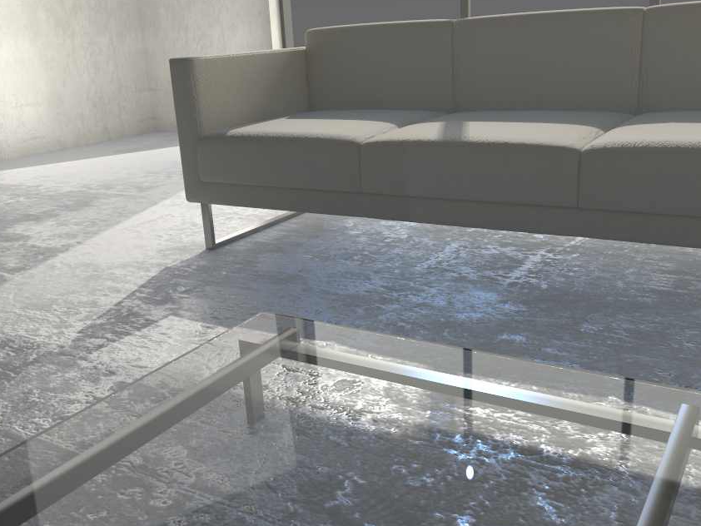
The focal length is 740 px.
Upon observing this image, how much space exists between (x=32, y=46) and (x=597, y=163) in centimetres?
414

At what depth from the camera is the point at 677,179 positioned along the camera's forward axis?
1545 millimetres

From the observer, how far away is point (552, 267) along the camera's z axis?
6.53 feet

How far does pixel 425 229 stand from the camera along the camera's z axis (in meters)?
2.44

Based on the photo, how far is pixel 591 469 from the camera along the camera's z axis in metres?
0.77

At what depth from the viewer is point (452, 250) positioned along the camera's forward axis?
219 centimetres

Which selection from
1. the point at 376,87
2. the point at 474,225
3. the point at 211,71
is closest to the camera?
the point at 474,225

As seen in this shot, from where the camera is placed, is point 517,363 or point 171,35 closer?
point 517,363

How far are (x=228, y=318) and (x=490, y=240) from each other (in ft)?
2.99

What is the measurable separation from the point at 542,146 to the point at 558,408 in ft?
3.05

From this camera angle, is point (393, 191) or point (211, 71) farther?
point (211, 71)

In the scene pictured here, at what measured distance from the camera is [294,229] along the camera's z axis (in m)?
2.54

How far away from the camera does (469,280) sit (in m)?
1.93

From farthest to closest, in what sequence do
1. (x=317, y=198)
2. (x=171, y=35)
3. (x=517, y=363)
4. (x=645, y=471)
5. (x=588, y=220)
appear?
(x=171, y=35), (x=317, y=198), (x=588, y=220), (x=517, y=363), (x=645, y=471)

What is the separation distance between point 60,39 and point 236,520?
481cm

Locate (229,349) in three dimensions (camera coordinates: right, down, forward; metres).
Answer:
(-0.18, 0.13, 1.11)

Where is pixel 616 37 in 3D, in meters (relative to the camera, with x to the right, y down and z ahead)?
(0.75, -0.63, 2.09)

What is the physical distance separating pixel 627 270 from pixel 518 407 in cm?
117

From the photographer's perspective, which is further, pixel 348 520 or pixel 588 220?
pixel 588 220

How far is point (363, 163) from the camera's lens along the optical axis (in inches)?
76.2

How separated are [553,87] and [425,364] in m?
1.46

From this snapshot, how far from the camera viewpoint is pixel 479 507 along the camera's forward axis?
71 cm

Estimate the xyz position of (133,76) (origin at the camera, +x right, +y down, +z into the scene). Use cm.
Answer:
(-159, -136, 539)
